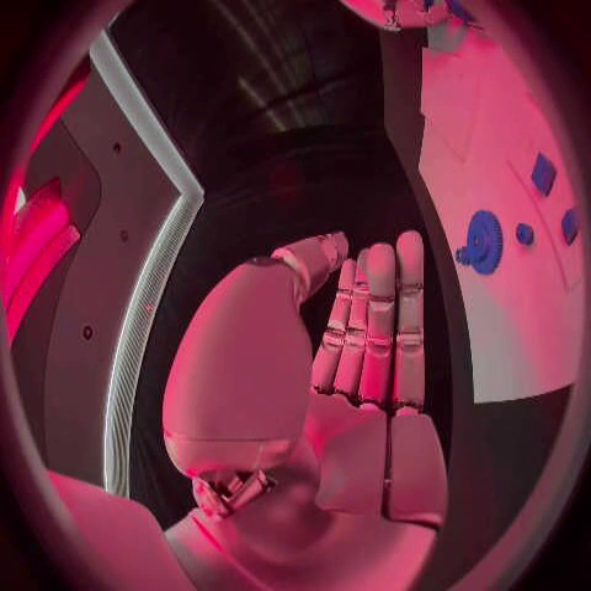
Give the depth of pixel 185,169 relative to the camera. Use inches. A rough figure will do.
53 in from the camera.
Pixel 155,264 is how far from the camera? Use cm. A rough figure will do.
It's 113 cm away.
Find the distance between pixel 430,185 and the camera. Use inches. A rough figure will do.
Maybe 10 in.
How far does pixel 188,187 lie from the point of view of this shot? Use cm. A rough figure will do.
Pixel 188,187 sits about 139 cm away.
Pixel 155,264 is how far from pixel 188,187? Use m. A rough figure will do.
It comes to 0.74 m.
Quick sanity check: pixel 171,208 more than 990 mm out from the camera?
Yes.
